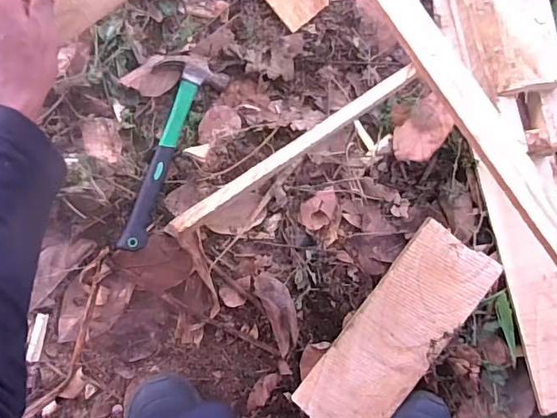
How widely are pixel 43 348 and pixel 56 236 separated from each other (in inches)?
5.67

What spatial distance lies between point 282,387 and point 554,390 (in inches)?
14.37

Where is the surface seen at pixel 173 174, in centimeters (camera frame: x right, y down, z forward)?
(-13.8, -4.4, 60.7)

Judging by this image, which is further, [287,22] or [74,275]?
[287,22]

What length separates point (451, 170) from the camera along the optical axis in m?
0.66

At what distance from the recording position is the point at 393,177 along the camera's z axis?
65.7 centimetres

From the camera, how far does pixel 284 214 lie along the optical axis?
63.6 centimetres

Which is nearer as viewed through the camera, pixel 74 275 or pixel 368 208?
pixel 74 275

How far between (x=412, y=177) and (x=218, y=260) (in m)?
0.29

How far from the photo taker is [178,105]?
2.002 feet

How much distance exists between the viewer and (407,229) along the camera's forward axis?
2.142ft

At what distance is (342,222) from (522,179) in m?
0.25

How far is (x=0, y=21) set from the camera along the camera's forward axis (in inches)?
15.45

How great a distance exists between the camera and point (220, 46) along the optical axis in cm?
63.1

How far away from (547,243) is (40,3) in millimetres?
524

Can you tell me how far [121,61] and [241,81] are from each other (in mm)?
157

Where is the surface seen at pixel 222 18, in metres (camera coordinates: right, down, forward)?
(-0.076, -0.257, 0.645)

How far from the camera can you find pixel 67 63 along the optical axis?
1.943ft

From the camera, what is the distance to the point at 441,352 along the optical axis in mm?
621

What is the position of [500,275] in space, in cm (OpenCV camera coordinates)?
(30.1, 9.1, 63.3)
